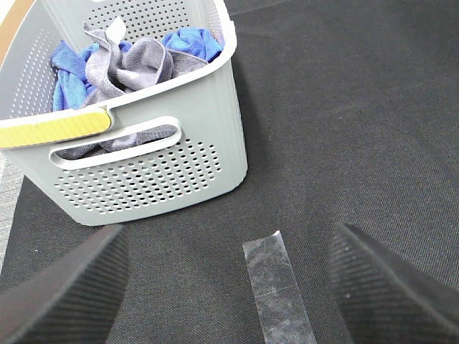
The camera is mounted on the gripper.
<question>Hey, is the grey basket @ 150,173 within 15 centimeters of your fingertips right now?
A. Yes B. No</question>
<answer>B. No</answer>
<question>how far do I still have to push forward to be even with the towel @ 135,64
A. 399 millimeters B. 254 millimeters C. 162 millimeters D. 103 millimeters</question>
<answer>A. 399 millimeters</answer>
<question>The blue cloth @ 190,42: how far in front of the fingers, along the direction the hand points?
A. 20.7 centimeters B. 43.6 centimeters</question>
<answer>B. 43.6 centimeters</answer>
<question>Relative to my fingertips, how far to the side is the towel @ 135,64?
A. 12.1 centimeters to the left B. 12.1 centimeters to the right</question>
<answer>A. 12.1 centimeters to the left</answer>
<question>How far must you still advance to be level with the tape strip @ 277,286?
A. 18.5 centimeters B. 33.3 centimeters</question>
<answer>A. 18.5 centimeters</answer>
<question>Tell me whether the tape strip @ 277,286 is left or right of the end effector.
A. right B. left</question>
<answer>A. right</answer>
